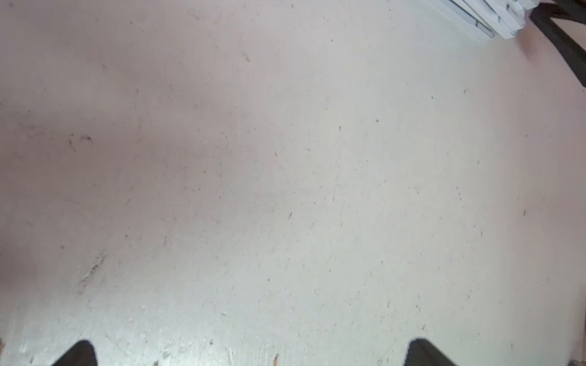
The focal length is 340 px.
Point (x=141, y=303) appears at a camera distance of 13.0 cm.
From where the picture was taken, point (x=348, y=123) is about 20.6 cm away.
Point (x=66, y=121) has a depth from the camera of 10.8 cm.
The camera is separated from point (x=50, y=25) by 10.2 cm.
